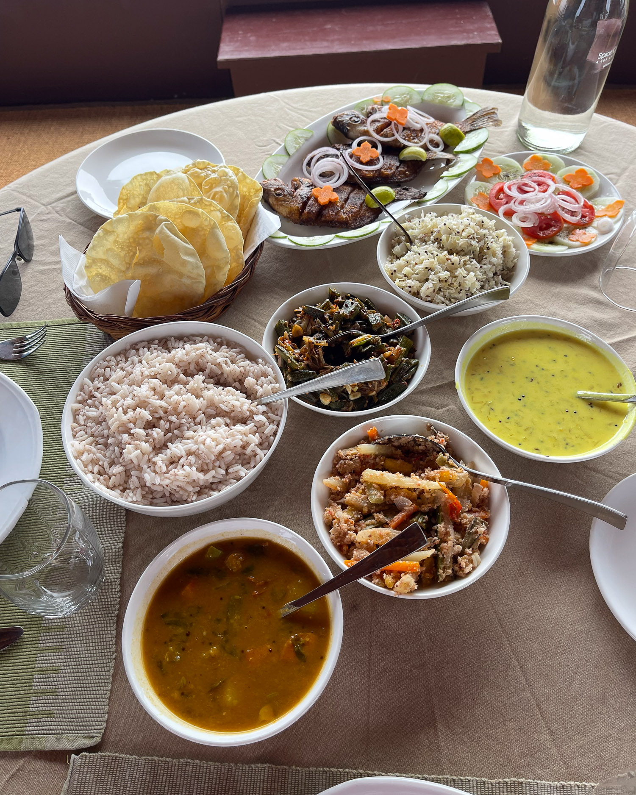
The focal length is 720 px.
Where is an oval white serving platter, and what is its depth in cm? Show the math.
Location: (351, 236)
Endpoints: (268, 237), (484, 142)
Size in pixels = √((484 - 268)² + (237 - 142)²) = 236 px
Actual size ≈ 27.0 cm
Depth = focal length · actual size / size in pixels = 720 · 27.0 / 236 = 82.4 cm
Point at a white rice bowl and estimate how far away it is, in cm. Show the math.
Location: (173, 420)
Endpoints: (69, 445), (279, 388)
Size in pixels = √((279 - 69)² + (445 - 388)²) = 218 px
Actual size ≈ 18.2 cm
Depth = focal length · actual size / size in pixels = 720 · 18.2 / 218 = 60.1 cm
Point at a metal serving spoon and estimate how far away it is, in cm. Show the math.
Location: (531, 488)
Endpoints: (376, 440), (626, 521)
Size in pixels = √((626 - 376)² + (521 - 440)²) = 263 px
Actual size ≈ 20.6 cm
Depth = focal length · actual size / size in pixels = 720 · 20.6 / 263 = 56.4 cm
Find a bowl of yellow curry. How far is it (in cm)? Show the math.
Location: (231, 633)
Endpoints: (180, 736), (282, 526)
Size in pixels = √((282 - 180)² + (736 - 526)²) = 233 px
Actual size ≈ 17.1 cm
Depth = focal length · actual size / size in pixels = 720 · 17.1 / 233 = 52.8 cm
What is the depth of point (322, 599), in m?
0.536
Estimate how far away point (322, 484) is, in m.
0.586
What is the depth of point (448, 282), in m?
0.721
